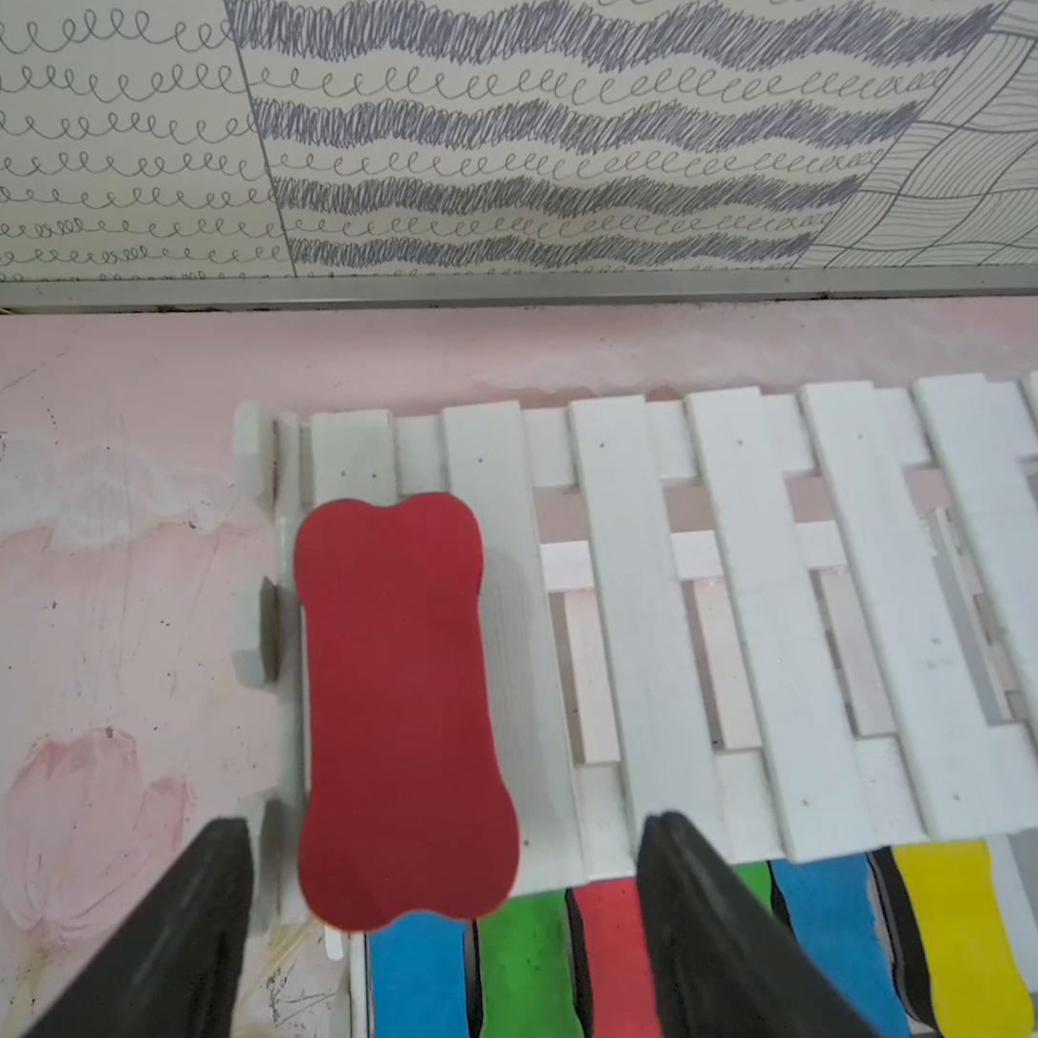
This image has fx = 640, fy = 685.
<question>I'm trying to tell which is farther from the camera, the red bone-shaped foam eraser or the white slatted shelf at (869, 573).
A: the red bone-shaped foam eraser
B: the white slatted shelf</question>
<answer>B</answer>
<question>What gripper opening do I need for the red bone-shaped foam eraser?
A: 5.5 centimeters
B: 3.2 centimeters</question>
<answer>B</answer>
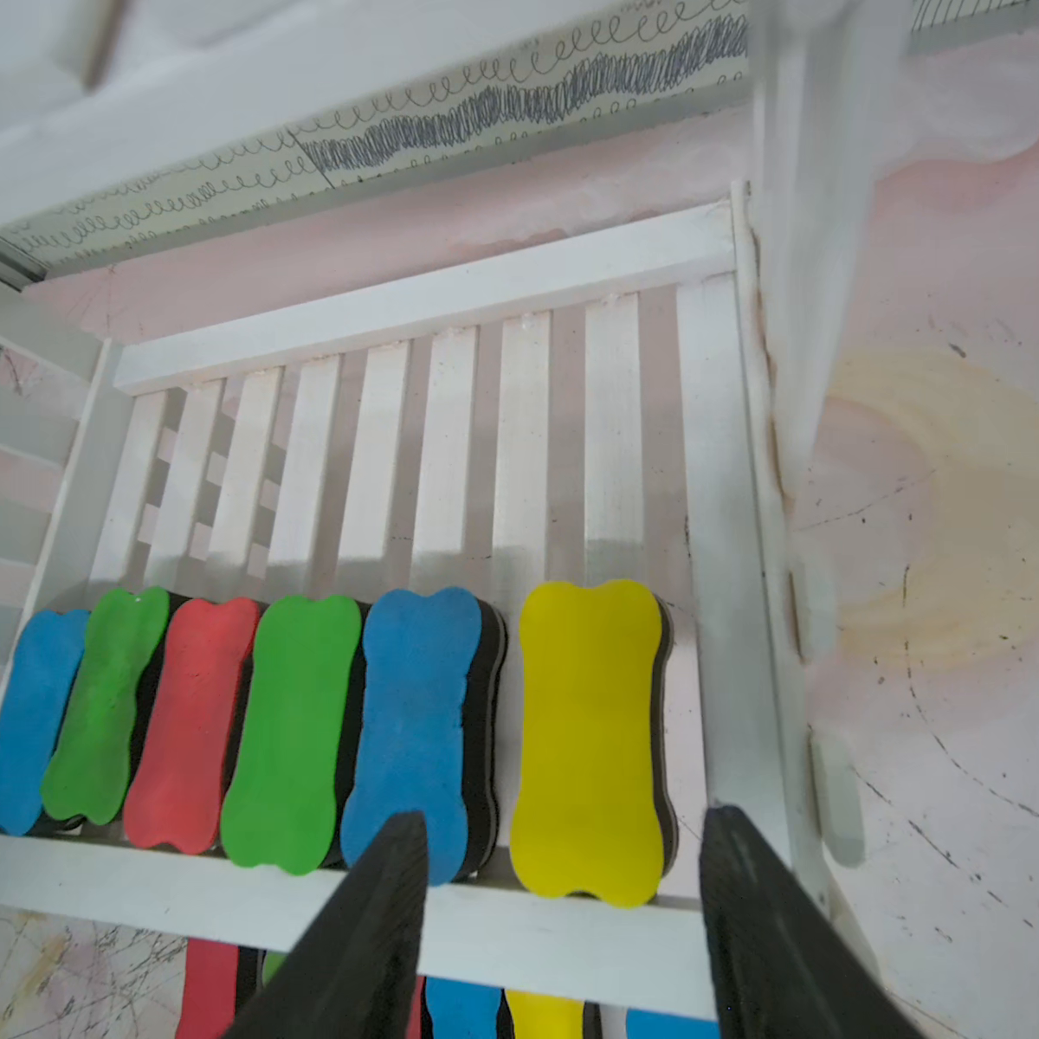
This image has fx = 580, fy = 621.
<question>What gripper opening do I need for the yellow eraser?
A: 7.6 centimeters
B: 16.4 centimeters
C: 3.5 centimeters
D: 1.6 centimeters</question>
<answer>C</answer>
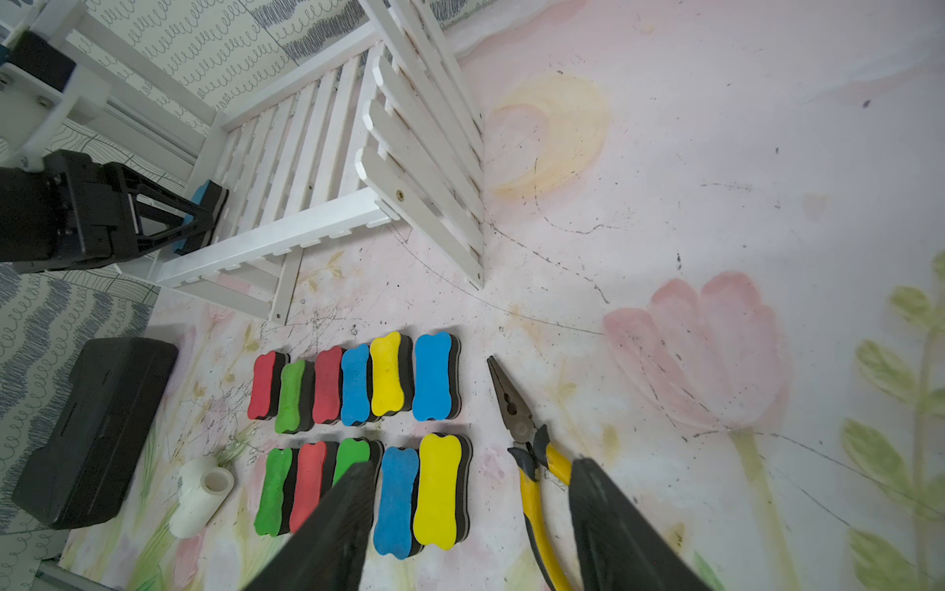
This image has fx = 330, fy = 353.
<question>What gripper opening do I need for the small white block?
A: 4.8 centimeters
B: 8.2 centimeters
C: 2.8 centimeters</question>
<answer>A</answer>
